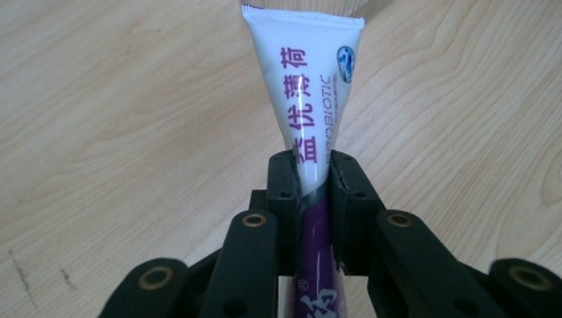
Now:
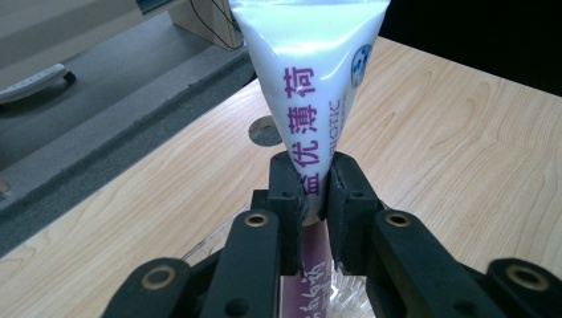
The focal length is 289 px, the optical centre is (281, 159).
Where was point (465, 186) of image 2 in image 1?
out of view
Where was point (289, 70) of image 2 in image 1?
moved
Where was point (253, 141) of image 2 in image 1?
out of view
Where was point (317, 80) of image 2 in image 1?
moved
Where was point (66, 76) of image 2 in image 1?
out of view
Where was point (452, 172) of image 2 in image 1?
out of view
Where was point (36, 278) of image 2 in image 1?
out of view
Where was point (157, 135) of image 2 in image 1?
out of view
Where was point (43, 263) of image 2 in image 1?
out of view
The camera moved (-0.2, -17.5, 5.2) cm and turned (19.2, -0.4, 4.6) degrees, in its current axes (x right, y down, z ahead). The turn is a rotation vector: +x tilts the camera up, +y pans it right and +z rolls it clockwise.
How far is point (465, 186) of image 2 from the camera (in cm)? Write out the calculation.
Same point in image 1: out of view, so can't triangulate
Estimated depth ≈ 27.1 cm
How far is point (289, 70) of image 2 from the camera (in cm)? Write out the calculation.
Same point in image 1: it moved, so can't triangulate
Estimated depth ≈ 7.3 cm
